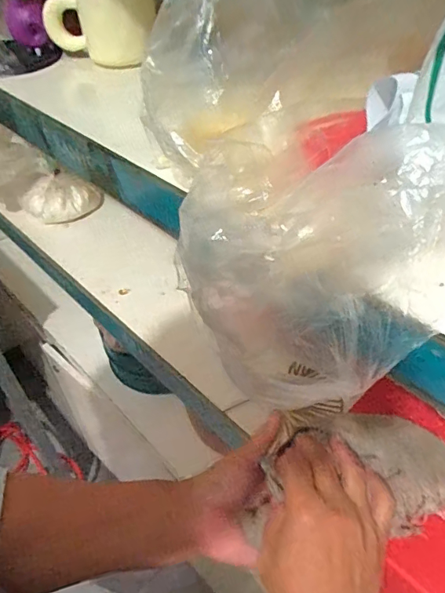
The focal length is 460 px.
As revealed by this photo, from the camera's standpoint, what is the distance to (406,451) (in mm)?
388

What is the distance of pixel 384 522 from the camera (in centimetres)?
34.7

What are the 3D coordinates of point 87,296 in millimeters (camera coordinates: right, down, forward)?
(-201, 1, 678)

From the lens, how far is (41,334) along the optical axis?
103.6cm

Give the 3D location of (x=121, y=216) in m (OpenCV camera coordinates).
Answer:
(-0.182, -0.144, 0.820)

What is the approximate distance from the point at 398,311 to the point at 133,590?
121.4 cm

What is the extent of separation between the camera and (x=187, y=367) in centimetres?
56.0

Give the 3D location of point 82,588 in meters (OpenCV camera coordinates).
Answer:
(-0.334, 0.695, 1.095)

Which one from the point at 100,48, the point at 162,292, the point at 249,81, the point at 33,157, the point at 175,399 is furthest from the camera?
the point at 175,399

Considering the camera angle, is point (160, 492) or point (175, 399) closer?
point (160, 492)

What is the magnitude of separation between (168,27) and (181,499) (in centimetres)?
36.3

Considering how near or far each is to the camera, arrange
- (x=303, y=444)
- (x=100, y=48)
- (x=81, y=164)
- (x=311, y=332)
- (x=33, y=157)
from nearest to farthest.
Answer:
(x=311, y=332) → (x=303, y=444) → (x=81, y=164) → (x=100, y=48) → (x=33, y=157)

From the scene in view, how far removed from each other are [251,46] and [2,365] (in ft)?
2.715

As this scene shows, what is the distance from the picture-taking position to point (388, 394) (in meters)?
0.451

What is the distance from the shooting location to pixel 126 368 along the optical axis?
2.820 ft

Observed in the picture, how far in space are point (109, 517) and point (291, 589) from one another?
0.167 meters

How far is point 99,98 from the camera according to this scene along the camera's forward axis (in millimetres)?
573

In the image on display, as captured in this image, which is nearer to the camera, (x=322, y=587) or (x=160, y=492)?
(x=322, y=587)

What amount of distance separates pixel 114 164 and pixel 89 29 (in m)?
0.241

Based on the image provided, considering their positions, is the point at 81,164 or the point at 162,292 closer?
the point at 81,164

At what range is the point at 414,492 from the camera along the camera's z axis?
36.2 centimetres

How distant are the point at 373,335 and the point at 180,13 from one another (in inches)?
8.60

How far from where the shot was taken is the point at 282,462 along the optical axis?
0.388 metres
